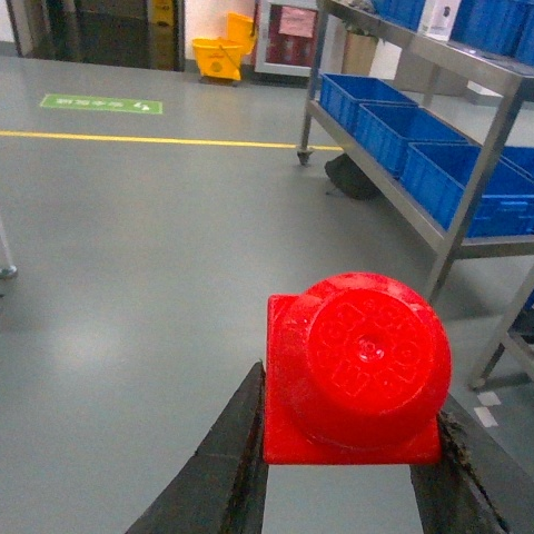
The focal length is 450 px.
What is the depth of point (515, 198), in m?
1.40
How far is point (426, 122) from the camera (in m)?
2.10
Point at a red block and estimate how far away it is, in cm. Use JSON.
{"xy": [364, 363], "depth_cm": 6.8}
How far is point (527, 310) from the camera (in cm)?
125.7
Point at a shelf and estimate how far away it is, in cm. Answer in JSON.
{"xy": [468, 70], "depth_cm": 130.2}
